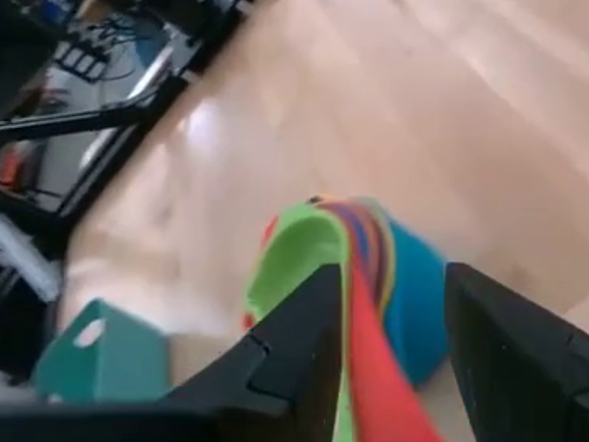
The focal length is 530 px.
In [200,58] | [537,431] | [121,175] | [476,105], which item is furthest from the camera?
[121,175]

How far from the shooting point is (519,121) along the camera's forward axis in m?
0.252

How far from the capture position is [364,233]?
20.8 centimetres

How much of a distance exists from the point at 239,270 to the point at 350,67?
17.2cm

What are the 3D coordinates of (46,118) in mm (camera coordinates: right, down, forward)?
(-295, -124, 667)

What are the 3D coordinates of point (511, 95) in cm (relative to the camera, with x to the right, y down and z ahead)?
(11.2, -6.5, 26.3)

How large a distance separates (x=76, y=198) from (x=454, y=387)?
2.133 ft

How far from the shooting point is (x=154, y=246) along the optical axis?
532 mm

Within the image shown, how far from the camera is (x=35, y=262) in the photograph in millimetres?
714

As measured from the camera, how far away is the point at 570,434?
0.059 meters

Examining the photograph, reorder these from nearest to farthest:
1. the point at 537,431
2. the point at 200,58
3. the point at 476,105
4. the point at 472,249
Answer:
the point at 537,431
the point at 472,249
the point at 476,105
the point at 200,58

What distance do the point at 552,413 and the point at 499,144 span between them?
0.705 feet

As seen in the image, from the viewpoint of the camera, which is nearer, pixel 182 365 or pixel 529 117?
pixel 529 117

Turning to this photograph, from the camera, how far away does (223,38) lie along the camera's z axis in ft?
2.076

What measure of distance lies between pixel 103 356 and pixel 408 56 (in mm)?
281

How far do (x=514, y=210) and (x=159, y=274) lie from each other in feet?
1.145

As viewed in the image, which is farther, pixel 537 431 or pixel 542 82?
pixel 542 82

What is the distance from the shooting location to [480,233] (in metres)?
0.243

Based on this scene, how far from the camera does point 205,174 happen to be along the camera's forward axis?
513mm

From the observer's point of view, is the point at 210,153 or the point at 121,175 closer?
the point at 210,153

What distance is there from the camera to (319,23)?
0.465m

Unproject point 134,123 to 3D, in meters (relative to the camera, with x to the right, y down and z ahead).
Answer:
(-0.198, -0.123, 0.688)

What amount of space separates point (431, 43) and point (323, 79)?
10.8cm
